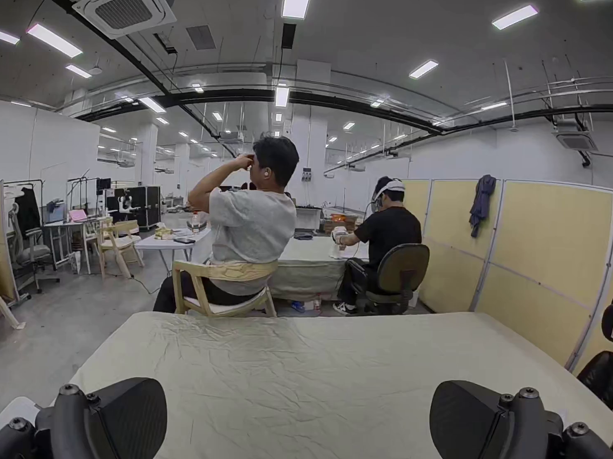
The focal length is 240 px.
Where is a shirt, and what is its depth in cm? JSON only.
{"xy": [392, 227], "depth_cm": 150.3}
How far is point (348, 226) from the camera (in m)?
6.569
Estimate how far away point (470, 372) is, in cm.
67.6
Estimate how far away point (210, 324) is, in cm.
93.8
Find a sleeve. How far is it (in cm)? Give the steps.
Position in the image: (230, 209)
Endpoints: (209, 206), (251, 211)
Size in pixels = √((251 - 209)² + (211 - 206)²) = 42 px
True size ≈ 18.0 cm
Depth = focal length × true size / size in pixels = 240 × 18.0 / 42 = 102.9 cm
